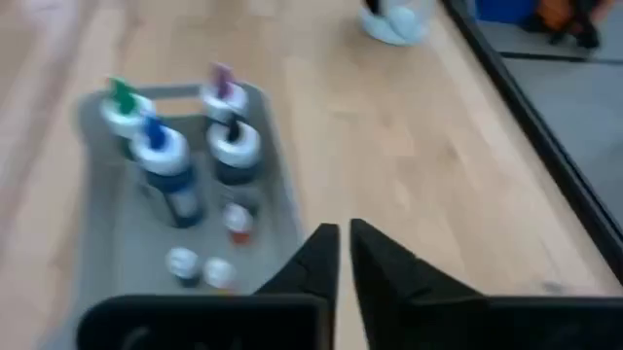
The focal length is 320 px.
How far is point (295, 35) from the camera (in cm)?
43.7
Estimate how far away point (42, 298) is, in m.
0.223
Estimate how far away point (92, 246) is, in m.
0.218
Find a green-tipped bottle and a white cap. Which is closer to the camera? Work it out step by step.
Green-tipped bottle: pixel (122, 91), depth ~ 19.1 cm
White cap: pixel (219, 270), depth ~ 23.7 cm
Compare the depths: 19.1 < 23.7
Answer: green-tipped bottle
